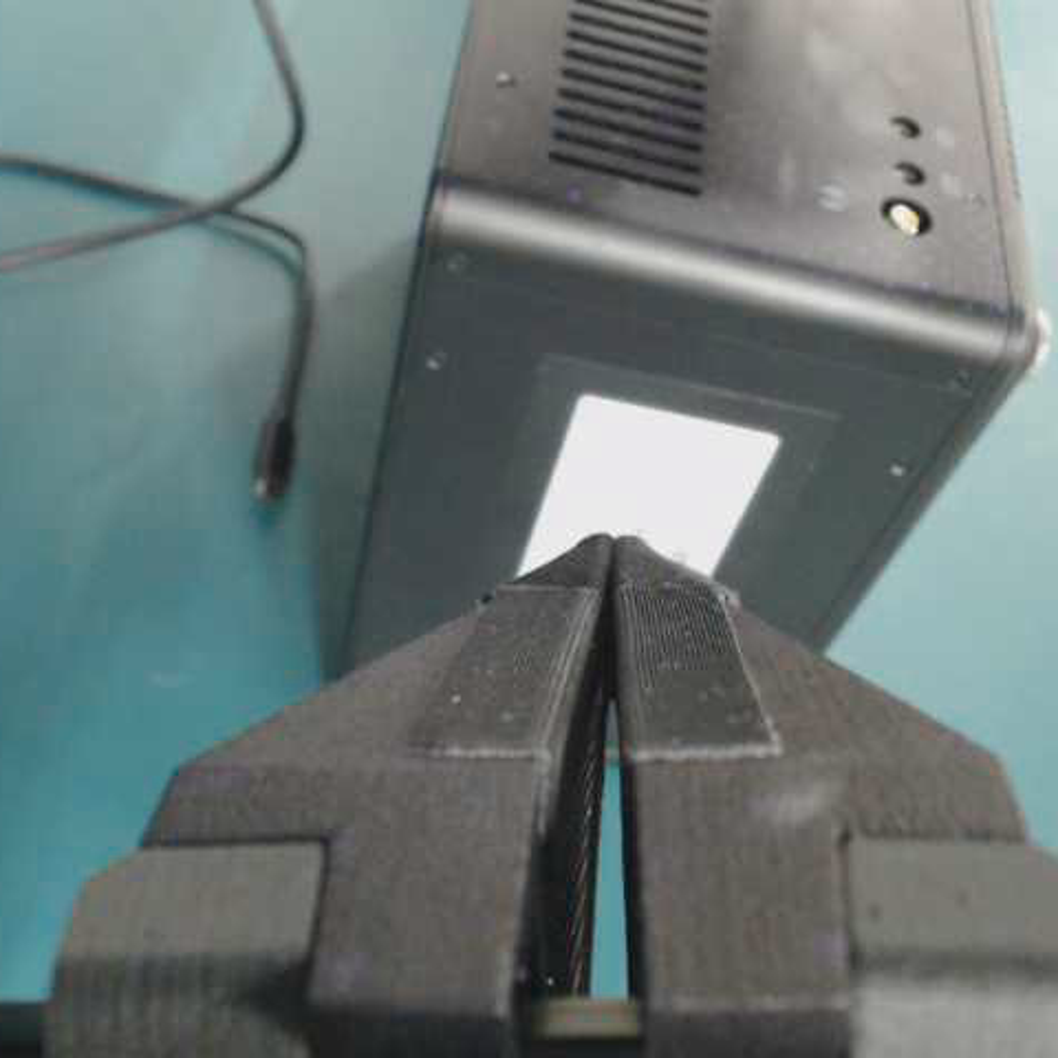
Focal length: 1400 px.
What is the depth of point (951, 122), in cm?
29.4
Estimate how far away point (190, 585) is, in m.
0.41
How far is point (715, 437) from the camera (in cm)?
28.6
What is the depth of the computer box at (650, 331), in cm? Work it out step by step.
Actual size ≈ 12.0 cm
Edges: (406, 331), (1039, 331)
Size in the image = 1039 - 406 = 633 px
Distance = focal length · actual size / size in the image = 1400 · 12.0 / 633 = 26.5 cm
